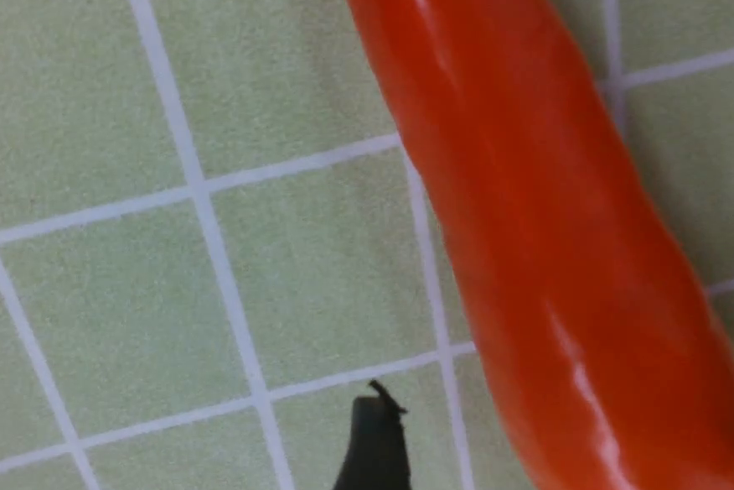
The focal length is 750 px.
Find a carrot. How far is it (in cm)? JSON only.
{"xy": [534, 227], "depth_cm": 12.2}
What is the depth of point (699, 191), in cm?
15.2
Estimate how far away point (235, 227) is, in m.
0.14
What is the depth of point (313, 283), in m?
0.15
